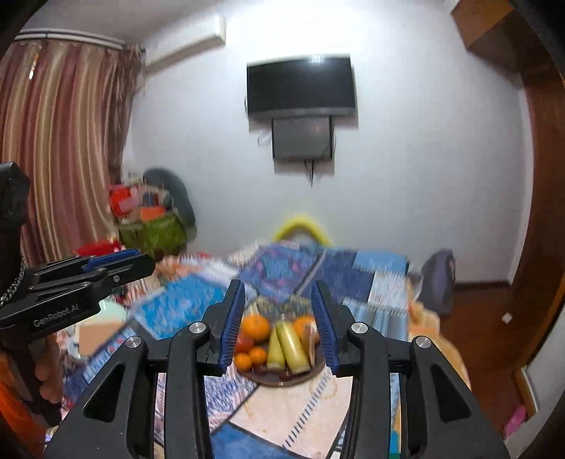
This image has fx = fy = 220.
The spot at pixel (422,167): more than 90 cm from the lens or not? yes
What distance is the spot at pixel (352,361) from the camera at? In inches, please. The camera is 2.6 in from the spot at pixel (352,361).
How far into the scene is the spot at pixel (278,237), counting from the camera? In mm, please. Approximately 1594 mm.
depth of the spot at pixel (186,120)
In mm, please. Looks like 1524 mm.
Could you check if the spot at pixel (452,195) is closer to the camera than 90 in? yes
